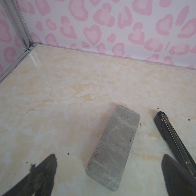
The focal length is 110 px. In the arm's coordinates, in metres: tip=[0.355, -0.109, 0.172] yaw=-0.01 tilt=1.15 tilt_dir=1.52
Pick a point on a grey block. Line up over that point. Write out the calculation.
Grey block: at (118, 136)
Going straight down, the gripper lands at: (98, 177)
Gap right in the picture ≈ 0.038 m
Gap up in the picture ≈ 0.069 m
Picture right, in the arm's axes = (cos(yaw), sin(yaw)) = (cos(-0.01), sin(-0.01)) = (1.000, -0.010)
Picture up, in the arm's axes = (-sin(yaw), cos(yaw)) = (0.010, 1.000)
Move = gap right × picture right + gap up × picture up = 0.038 × (1.000, -0.010) + 0.069 × (0.010, 1.000) = (0.039, 0.069) m
New position = tip + move = (0.355, -0.109) + (0.039, 0.069) = (0.394, -0.040) m
Distance to move = √(0.039² + 0.069²) = 0.079 m
Lined up already (within 0.02 m)? 0.079 ≥ 0.02, so no
